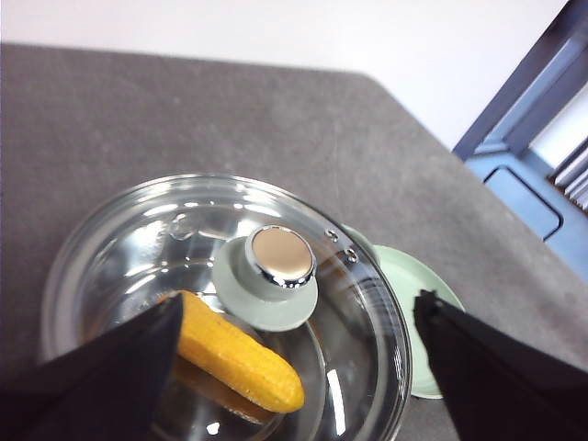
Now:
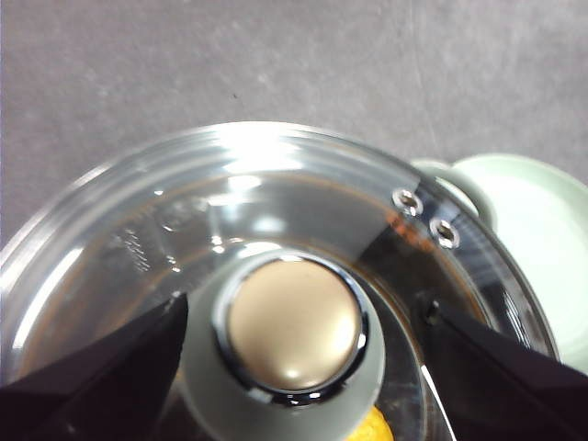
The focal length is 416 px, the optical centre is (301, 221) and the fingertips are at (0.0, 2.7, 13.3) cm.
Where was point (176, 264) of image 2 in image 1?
[168, 266]
